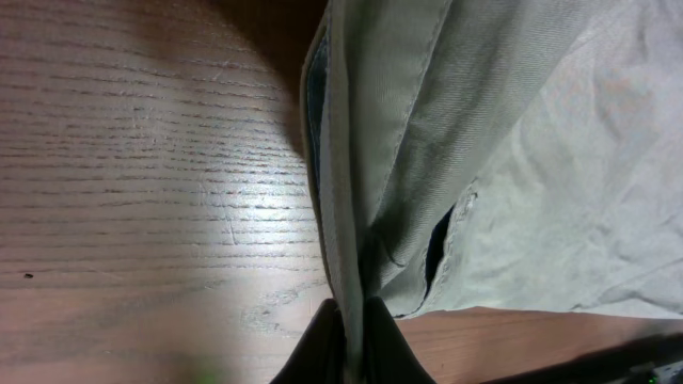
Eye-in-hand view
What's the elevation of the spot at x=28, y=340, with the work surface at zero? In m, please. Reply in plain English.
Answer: Measured up from the work surface, the spot at x=28, y=340 is at 0.000 metres.
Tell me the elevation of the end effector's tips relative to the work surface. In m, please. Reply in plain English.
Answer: To bring its tips level with the work surface, the hand must descend 0.070 metres.
